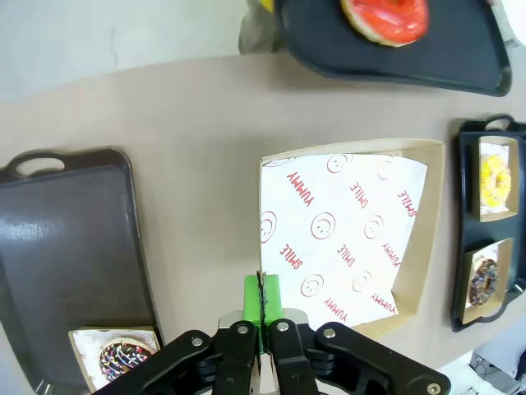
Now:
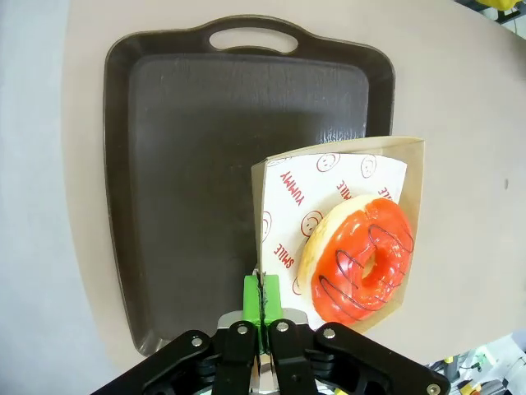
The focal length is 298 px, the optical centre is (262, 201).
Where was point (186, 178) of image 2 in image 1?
[27, 268]
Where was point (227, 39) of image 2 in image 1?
[28, 167]
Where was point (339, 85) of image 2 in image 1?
[102, 184]
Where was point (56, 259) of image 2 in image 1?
out of view
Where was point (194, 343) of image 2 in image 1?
on the gripper
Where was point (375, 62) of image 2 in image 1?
[119, 158]
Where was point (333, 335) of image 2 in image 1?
on the gripper
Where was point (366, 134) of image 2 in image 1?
[131, 219]
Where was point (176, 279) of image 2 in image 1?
[42, 340]
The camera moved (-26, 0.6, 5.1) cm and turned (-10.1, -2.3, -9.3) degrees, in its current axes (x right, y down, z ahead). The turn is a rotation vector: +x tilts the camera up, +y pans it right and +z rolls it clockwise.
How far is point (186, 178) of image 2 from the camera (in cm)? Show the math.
In image 1: (27, 268)
Lens distortion: too large to triangulate
Depth by eye ≈ 30.1 cm
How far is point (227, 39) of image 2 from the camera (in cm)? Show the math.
In image 1: (28, 167)
Lens distortion: too large to triangulate
Depth by eye ≈ 26.2 cm
